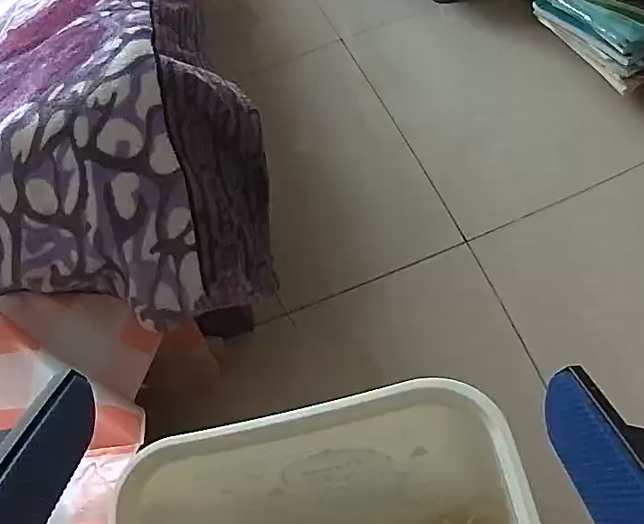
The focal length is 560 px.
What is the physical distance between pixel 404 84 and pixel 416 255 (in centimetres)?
37.0

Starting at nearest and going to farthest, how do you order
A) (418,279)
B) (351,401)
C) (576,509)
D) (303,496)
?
(351,401), (303,496), (576,509), (418,279)

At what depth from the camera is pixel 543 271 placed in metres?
0.603

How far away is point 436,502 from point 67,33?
0.613 m

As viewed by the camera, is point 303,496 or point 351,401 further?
point 303,496

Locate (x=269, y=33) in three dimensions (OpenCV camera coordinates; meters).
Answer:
(-0.121, -0.516, 1.185)

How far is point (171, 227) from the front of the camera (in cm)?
46.5

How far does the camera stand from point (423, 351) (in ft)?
1.942

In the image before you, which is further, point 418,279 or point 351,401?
point 418,279

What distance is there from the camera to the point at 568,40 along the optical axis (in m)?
0.718

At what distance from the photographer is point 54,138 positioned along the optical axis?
1.425 ft

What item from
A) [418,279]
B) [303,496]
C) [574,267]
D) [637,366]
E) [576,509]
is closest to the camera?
[303,496]

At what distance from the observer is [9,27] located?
2.335 feet

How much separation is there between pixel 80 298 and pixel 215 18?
1.067m

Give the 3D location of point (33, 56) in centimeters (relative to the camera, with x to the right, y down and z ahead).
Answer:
(-33.6, -23.2, 55.3)

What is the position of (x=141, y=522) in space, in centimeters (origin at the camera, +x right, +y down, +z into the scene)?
(-10.7, 15.7, 29.6)

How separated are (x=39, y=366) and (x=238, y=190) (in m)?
0.241

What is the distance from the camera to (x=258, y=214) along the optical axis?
1.741 feet

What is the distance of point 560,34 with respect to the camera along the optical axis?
2.408 ft

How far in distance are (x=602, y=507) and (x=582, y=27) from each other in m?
0.753

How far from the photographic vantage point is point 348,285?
2.225 ft

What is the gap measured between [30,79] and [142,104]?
176 millimetres

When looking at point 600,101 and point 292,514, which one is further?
point 600,101
